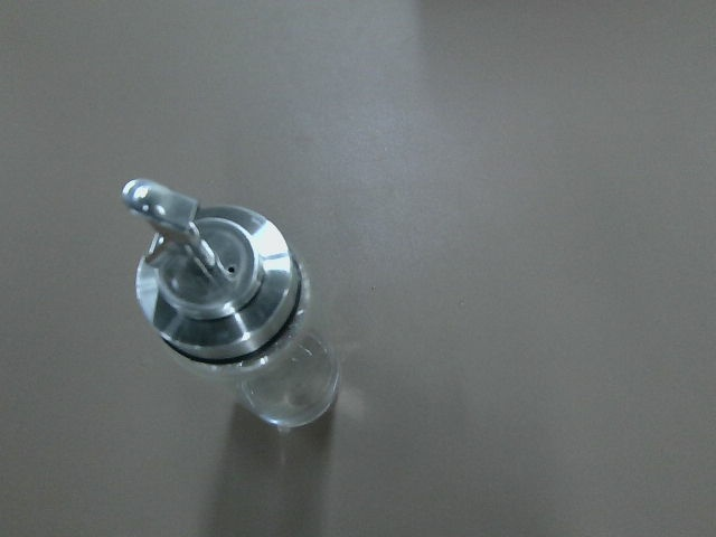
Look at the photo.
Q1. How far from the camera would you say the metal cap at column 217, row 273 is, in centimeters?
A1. 16.8 cm

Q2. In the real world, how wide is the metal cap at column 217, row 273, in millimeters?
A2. 52 mm

